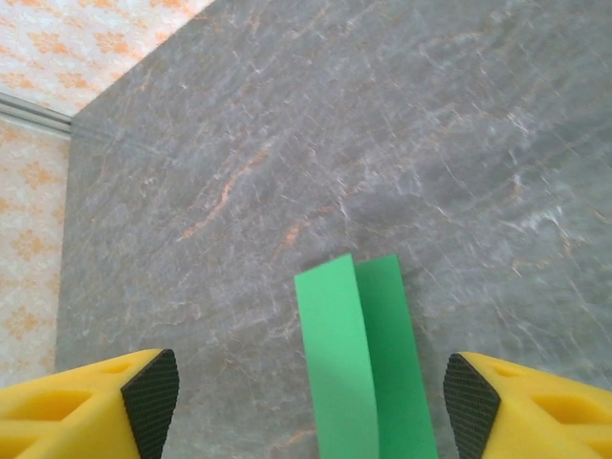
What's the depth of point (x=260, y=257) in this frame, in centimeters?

38.2 cm.

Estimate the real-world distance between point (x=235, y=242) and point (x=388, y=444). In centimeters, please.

23.9 cm.

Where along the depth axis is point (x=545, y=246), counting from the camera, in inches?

9.3 in.

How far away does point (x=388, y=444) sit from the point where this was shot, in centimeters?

27.7 cm.

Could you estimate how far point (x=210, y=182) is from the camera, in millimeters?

446 mm.

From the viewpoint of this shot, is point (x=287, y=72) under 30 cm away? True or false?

False.

